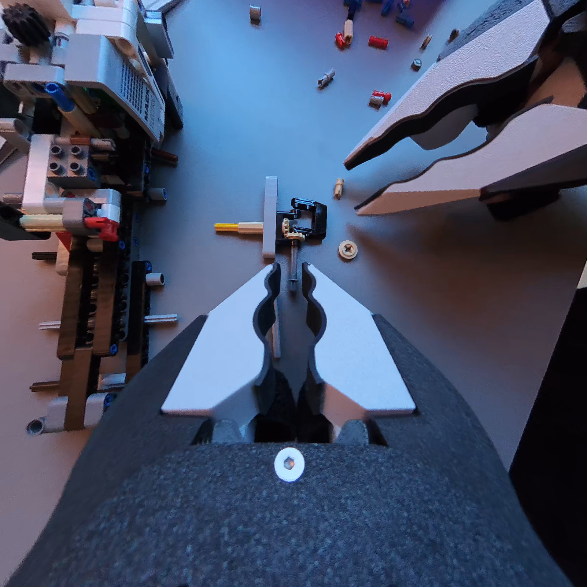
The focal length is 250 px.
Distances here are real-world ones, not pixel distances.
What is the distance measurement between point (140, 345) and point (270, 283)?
0.270 ft

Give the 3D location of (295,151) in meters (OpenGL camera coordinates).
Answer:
(0.001, 0.103, -0.178)

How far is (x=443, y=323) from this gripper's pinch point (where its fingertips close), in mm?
107

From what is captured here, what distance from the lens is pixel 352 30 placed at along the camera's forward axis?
0.652 ft

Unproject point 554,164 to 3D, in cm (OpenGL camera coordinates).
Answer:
(11.2, 5.5, -10.6)

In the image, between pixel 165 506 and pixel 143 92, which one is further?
pixel 143 92

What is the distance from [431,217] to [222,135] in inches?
6.35

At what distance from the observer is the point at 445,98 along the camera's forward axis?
0.420 ft

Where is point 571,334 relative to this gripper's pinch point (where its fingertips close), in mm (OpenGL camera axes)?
(194, -43, -19)

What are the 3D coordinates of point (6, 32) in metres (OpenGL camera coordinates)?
(-0.120, 0.109, -0.103)

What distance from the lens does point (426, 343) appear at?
16.1 cm

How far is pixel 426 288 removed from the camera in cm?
16.8

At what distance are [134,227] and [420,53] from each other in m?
0.268

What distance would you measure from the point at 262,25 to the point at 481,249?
0.802 ft

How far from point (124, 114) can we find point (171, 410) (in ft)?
0.513

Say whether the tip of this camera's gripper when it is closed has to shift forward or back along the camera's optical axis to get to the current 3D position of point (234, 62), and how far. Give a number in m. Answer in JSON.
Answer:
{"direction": "forward", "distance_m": 0.035}

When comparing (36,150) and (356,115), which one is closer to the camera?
(36,150)

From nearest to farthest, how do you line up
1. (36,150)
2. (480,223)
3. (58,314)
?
1. (36,150)
2. (58,314)
3. (480,223)

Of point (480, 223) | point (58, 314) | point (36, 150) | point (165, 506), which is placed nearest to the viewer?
point (165, 506)

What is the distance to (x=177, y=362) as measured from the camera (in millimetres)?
76

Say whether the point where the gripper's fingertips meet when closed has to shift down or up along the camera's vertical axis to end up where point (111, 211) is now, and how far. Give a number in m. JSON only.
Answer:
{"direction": "up", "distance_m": 0.024}

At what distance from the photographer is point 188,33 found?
0.189 metres

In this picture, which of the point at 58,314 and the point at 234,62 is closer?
the point at 58,314

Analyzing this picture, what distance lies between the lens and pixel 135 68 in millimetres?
118

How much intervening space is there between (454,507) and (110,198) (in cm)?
16.0

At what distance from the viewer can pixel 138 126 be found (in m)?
0.134

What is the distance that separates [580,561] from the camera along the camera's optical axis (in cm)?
12.6
